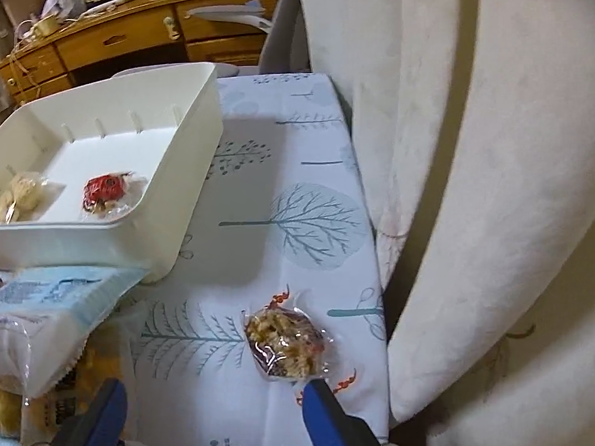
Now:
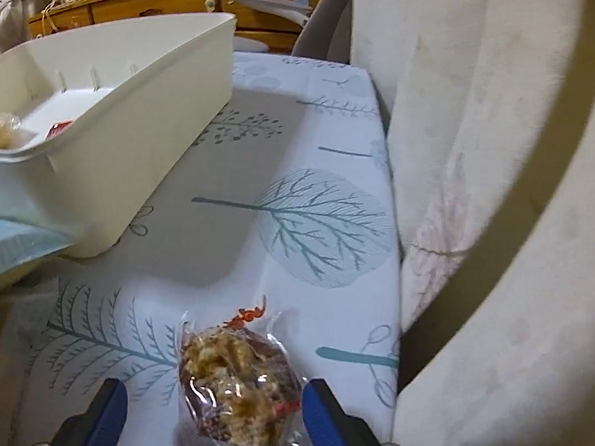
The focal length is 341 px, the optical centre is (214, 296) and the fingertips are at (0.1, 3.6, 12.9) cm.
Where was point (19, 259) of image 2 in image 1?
[119, 294]
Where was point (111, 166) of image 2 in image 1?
[165, 215]
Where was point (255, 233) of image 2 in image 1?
[269, 241]
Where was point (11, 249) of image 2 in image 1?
[111, 288]
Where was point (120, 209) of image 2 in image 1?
[172, 242]
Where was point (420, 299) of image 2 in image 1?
[388, 267]
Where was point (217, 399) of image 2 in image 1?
[275, 351]
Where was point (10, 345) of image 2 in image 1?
[126, 352]
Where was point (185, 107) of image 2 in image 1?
[197, 153]
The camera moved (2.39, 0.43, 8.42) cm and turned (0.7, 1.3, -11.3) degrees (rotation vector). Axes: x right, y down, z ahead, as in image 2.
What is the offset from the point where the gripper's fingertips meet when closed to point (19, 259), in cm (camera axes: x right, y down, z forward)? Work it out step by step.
In image 1: (119, 294)
Lens distortion: too large to triangulate
Estimated depth ≈ 14.1 cm
Right of the camera ≈ -9.2 cm
Down from the camera ≈ -1.7 cm
Offset = (right, down, depth) - fingertips = (-9.2, -1.7, 14.1) - (0.1, 3.6, 12.9) = (-9.3, -5.3, 1.2) cm
Would the fingertips close on that exact spot? no
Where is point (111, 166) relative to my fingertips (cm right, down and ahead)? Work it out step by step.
In image 1: (165, 215)
Lens distortion: too large to triangulate
Estimated depth ≈ 16.3 cm
Right of the camera ≈ -5.4 cm
Down from the camera ≈ -6.8 cm
Offset = (right, down, depth) - fingertips = (-5.4, -6.8, 16.3) - (0.1, 3.6, 12.9) = (-5.5, -10.4, 3.4) cm
Would the fingertips close on that exact spot? no
